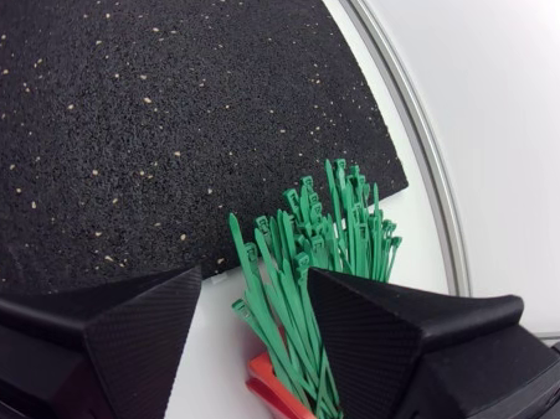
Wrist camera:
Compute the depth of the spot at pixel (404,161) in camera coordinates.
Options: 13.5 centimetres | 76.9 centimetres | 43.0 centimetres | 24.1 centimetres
43.0 centimetres
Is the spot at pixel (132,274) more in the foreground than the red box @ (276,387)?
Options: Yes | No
No
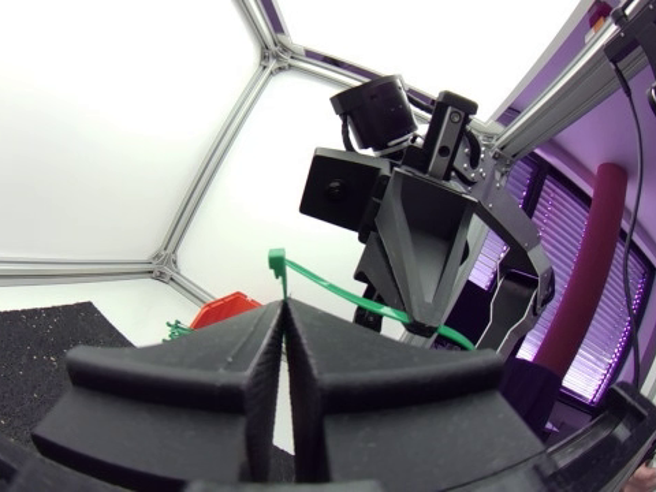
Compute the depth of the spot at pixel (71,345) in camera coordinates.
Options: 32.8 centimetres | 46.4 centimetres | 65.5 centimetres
32.8 centimetres
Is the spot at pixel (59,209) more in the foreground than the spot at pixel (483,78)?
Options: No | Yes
Yes
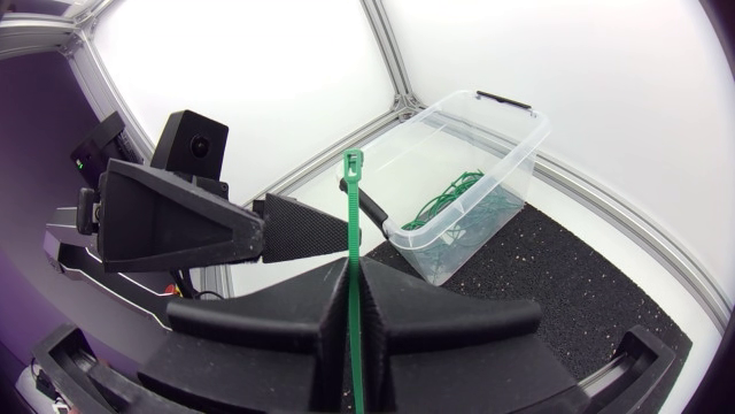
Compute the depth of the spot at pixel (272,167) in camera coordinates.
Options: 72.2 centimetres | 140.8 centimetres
72.2 centimetres
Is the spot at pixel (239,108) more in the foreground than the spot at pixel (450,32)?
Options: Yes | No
No
